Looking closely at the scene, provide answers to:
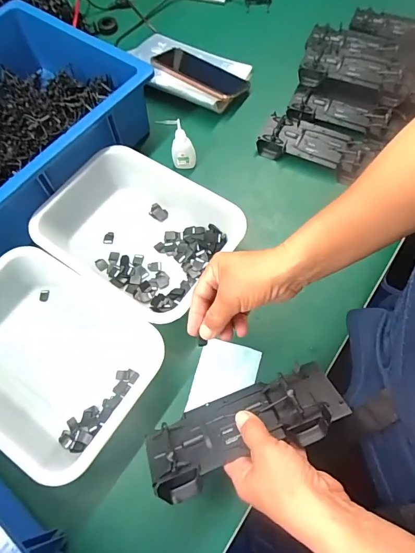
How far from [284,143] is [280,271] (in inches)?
12.38

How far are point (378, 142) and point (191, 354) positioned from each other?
435 millimetres

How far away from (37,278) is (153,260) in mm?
157

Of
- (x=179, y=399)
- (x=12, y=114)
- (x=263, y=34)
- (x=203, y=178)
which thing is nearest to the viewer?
(x=179, y=399)

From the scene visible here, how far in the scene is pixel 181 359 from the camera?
1.545 feet

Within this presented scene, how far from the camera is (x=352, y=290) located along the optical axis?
47.3 cm

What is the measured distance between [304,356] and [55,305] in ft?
1.103

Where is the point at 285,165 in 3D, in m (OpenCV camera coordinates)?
(0.121, -0.172, 0.589)

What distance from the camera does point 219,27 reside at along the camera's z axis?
0.748 metres

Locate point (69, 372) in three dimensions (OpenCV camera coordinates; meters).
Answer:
(-0.175, 0.122, 0.483)

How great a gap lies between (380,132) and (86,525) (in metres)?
0.658

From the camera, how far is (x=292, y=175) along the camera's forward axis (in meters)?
0.588

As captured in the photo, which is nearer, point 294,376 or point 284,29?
point 294,376

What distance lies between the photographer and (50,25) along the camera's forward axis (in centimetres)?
60.5

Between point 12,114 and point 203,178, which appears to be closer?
point 12,114

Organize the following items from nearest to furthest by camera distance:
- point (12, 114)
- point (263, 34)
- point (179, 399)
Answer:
point (179, 399), point (12, 114), point (263, 34)

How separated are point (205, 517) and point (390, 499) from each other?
0.183 meters

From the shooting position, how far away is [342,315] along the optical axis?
474 mm

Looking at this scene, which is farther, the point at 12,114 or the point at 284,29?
the point at 284,29

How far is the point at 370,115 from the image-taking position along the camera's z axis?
1.963ft

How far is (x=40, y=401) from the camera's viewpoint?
18.27 inches

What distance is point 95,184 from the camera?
1.817ft

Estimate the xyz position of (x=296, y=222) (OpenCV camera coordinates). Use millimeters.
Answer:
(128, -78, 546)
